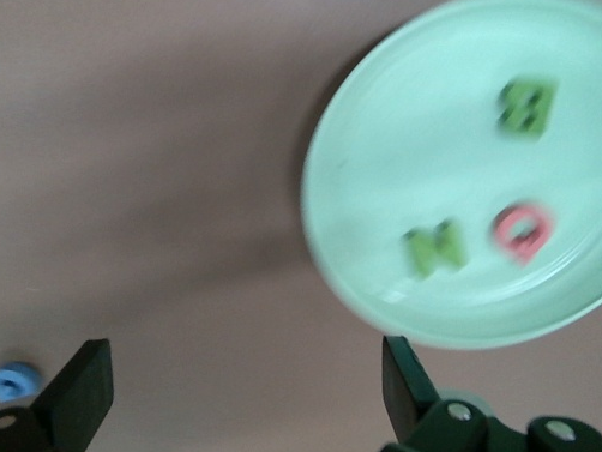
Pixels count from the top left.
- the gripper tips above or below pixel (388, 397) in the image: above
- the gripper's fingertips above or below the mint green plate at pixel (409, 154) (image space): below
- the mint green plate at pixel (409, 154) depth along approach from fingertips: 10.4 cm
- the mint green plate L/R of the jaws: right
